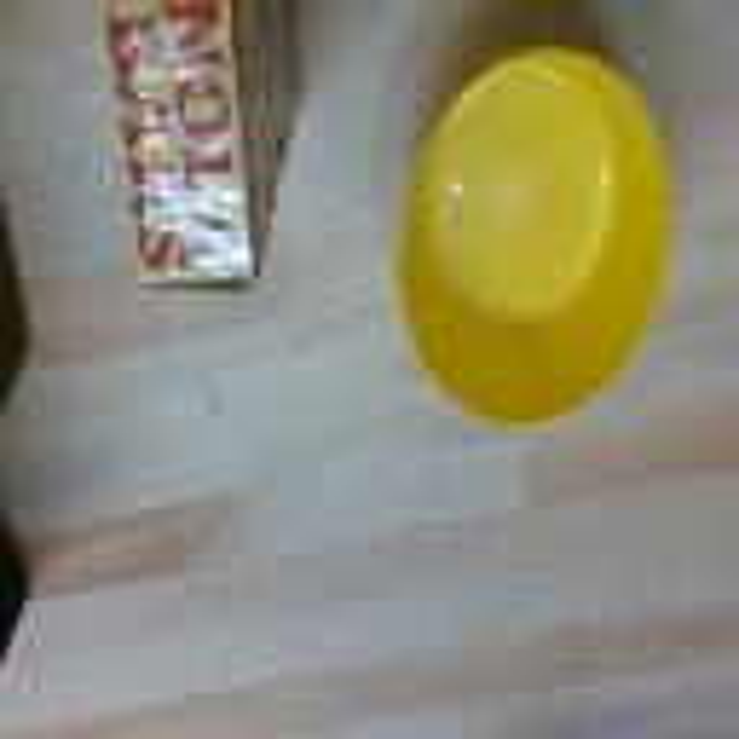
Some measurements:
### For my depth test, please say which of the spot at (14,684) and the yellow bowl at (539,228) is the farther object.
the spot at (14,684)

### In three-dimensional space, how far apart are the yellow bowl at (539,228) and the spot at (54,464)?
9.9 inches

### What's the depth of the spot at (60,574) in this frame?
15.1 inches

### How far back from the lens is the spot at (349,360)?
13.4 inches

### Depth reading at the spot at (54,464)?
14.2 inches

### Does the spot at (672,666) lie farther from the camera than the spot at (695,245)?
yes

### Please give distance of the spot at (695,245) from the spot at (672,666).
7.5 inches

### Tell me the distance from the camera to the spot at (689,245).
12.8 inches

